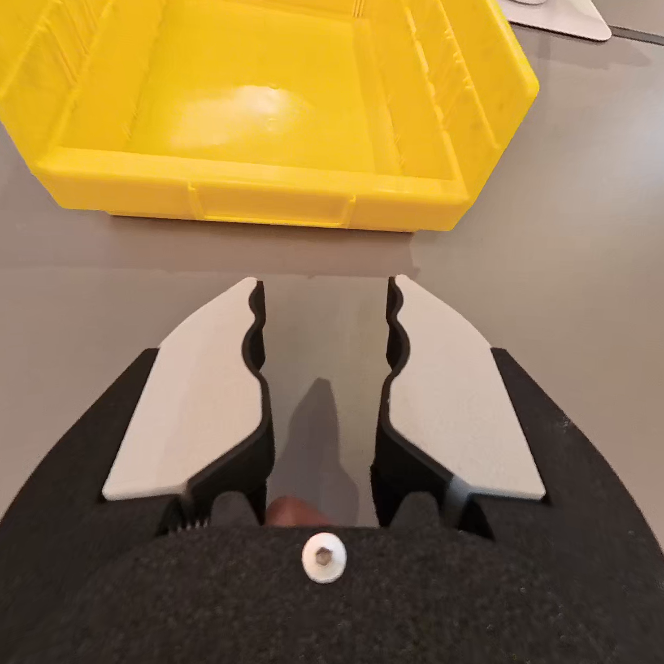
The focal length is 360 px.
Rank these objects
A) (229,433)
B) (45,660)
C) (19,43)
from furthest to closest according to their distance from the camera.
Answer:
(19,43) > (229,433) > (45,660)

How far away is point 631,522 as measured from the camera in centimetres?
5.9

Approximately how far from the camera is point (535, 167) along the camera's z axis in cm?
28.4

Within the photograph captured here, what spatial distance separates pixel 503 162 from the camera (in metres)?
0.280

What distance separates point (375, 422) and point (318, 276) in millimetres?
87

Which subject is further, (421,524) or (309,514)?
(309,514)

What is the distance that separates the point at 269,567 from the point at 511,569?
0.032 metres

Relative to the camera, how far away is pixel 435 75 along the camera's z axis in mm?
211

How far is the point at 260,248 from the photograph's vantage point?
0.686ft

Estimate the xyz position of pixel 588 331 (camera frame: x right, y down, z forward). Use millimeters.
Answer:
(159, -2, 226)

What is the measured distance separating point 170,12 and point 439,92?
247mm

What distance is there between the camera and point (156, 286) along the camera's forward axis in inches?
7.43

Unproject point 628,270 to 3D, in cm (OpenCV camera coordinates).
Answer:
(20.8, -4.4, 25.4)

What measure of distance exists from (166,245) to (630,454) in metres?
0.275

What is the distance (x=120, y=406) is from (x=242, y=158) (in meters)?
0.205

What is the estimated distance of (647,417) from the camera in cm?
20.8

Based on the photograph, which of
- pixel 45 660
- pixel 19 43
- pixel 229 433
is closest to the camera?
pixel 45 660

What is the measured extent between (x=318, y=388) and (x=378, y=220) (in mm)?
95

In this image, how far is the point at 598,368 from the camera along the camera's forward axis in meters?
0.216

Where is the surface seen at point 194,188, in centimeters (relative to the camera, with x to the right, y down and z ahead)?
(-6.4, -6.7, 16.2)

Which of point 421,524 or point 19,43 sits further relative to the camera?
point 19,43

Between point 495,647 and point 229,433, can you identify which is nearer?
point 495,647

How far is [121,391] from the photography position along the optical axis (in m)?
0.080
